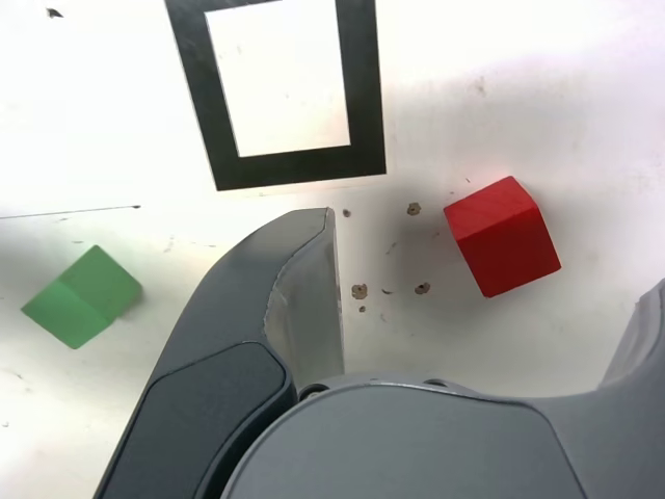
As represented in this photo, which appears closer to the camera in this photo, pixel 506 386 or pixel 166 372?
pixel 166 372

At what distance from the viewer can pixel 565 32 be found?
0.603 feet

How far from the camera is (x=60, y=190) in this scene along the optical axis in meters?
0.24

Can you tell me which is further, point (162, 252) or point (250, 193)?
point (162, 252)

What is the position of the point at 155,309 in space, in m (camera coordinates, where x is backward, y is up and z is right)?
(-0.283, -0.041, -0.122)

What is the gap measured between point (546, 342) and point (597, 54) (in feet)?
0.58

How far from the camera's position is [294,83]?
0.20 metres

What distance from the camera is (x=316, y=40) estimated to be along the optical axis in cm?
19.3

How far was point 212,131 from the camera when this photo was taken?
0.715 feet

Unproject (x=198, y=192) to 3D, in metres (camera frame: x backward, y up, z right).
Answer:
(-0.236, 0.033, -0.076)

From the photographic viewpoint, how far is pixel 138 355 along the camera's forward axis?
30.7cm

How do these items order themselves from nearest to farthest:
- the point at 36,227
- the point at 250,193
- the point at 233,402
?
the point at 233,402, the point at 250,193, the point at 36,227

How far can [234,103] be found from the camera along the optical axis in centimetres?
21.0

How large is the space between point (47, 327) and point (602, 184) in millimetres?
330

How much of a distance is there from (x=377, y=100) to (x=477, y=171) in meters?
0.07

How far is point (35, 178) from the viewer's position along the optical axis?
23.9 centimetres

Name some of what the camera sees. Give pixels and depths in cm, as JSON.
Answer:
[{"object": "red cube", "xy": [501, 250], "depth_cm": 19.4}, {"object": "green cube", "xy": [82, 295], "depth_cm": 23.2}]

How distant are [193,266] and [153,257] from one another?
0.087 feet
